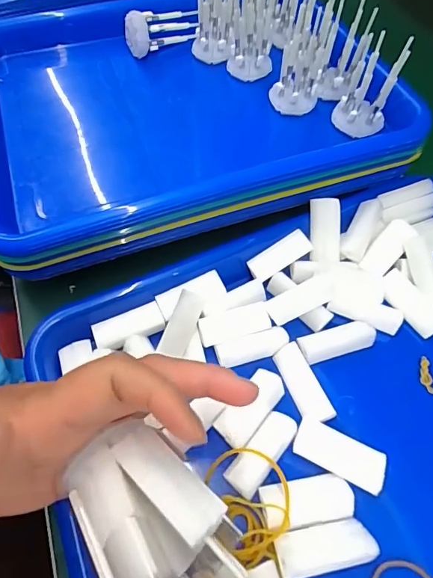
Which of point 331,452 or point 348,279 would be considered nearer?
point 331,452

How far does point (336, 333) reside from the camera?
285 mm

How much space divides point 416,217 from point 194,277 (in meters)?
0.179

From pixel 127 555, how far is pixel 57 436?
0.147 feet

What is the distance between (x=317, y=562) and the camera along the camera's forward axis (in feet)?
0.730

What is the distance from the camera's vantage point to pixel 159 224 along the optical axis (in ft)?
0.885

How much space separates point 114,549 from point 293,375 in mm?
141

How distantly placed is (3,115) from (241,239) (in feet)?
0.727

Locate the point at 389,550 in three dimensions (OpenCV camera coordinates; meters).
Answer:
(0.085, 0.127, 0.238)

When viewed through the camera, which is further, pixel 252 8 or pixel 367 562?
pixel 252 8

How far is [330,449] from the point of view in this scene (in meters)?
0.246

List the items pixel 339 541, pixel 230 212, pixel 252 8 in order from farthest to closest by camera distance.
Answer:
pixel 252 8, pixel 230 212, pixel 339 541

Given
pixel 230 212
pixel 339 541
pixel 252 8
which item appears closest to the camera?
pixel 339 541

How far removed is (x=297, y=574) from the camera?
22.1 cm

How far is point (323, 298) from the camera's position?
27.4 cm

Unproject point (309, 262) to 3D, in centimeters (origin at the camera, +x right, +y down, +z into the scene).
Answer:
(6.6, -2.1, 30.4)

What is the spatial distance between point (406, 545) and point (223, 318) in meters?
0.146

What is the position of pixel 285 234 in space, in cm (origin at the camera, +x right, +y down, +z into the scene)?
(4.8, -4.1, 29.7)

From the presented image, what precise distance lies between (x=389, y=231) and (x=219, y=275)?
0.130 meters

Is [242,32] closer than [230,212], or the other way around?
[230,212]

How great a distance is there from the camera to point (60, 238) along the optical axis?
24.8 centimetres

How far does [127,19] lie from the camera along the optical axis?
33.8cm

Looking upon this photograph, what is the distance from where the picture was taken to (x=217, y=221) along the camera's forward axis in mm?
290
